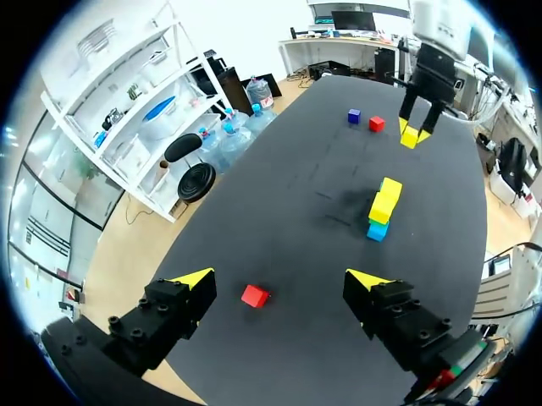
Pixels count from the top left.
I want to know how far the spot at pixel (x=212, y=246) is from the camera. 36 centimetres.
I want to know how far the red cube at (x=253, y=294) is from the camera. 26 centimetres.
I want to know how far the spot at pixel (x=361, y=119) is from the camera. 44 centimetres.
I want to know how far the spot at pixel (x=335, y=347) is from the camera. 21 centimetres.
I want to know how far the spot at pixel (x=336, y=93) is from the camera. 54 centimetres.
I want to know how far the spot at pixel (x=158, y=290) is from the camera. 6 centimetres.
